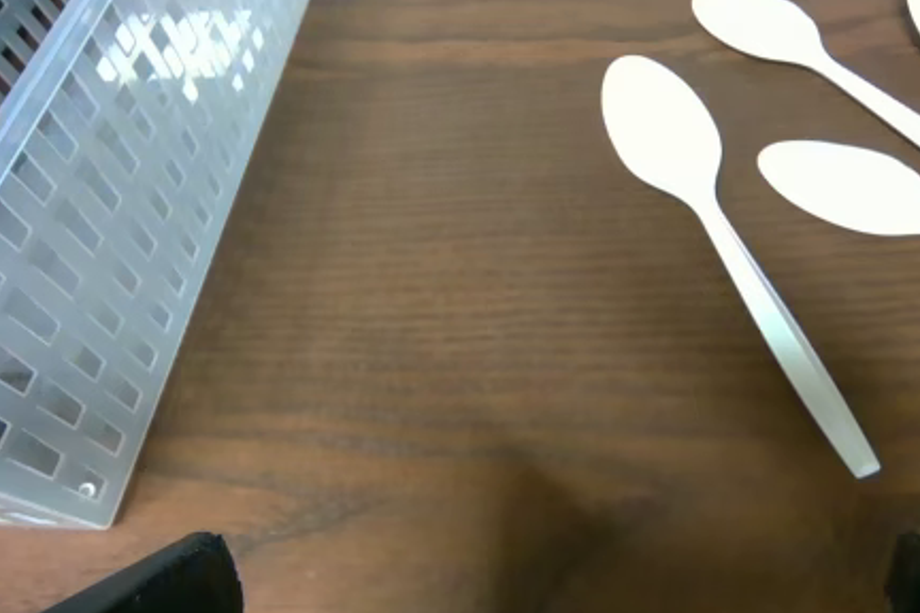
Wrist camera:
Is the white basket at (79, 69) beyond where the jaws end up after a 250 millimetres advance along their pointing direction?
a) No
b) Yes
a
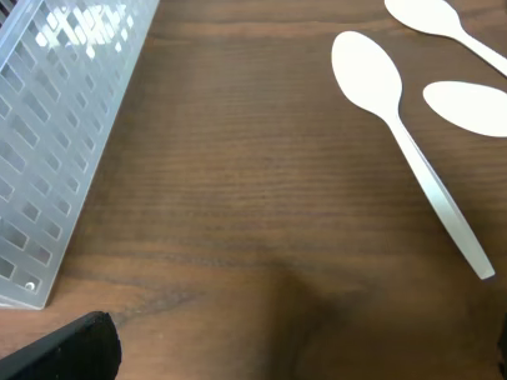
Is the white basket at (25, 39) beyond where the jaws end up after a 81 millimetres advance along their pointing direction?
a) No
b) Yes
b
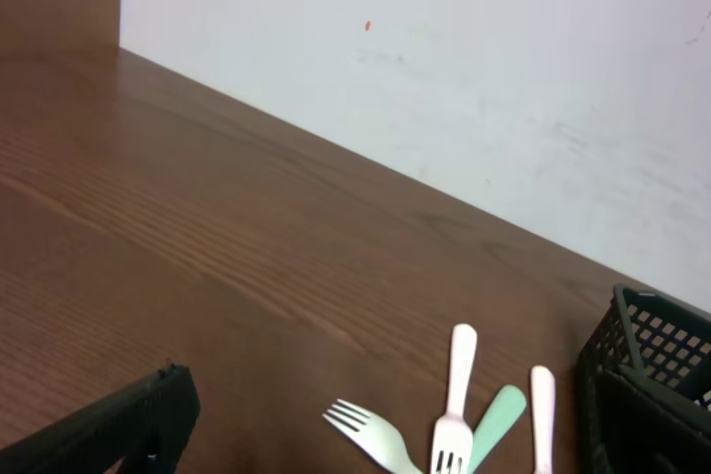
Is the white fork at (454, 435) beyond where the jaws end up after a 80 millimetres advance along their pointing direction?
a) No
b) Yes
b
